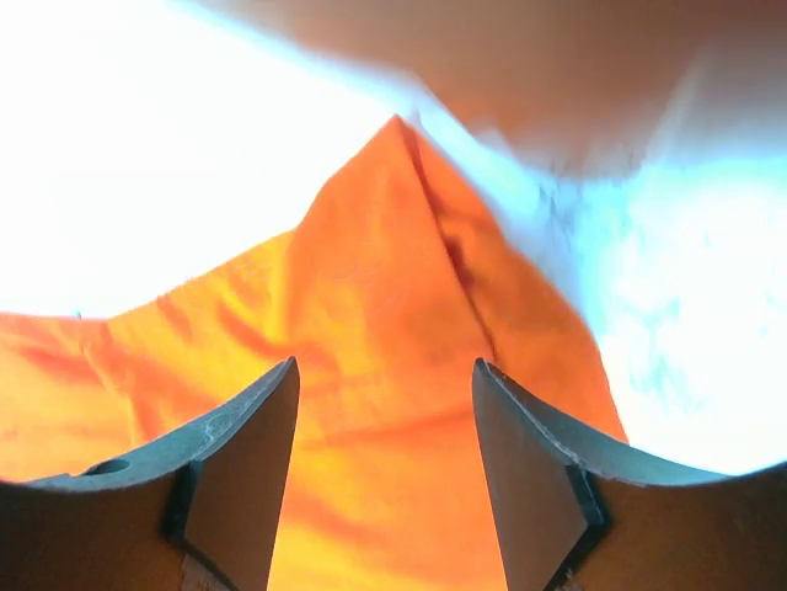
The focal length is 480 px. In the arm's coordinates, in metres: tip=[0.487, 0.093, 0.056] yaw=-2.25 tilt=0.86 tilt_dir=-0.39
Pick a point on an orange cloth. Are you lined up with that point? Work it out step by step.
Orange cloth: at (397, 283)
Where the gripper would land if it went straight down: (406, 351)
Gap right in the image ≈ -0.003 m
Gap up in the image ≈ 0.025 m
Image right, in the arm's axes = (cos(yaw), sin(yaw)) = (cos(-2.25), sin(-2.25)) = (-0.628, -0.778)
Image up, in the arm's axes = (-sin(yaw), cos(yaw)) = (0.778, -0.628)
Move = gap right × image right + gap up × image up = -0.003 × (-0.628, -0.778) + 0.025 × (0.778, -0.628) = (0.021, -0.013) m
New position = tip + move = (0.487, 0.093) + (0.021, -0.013) = (0.508, 0.080) m
Distance to move = √(0.021² + (-0.013)²) = 0.025 m
Lined up (within 0.02 m)? 0.025 ≥ 0.02, so no
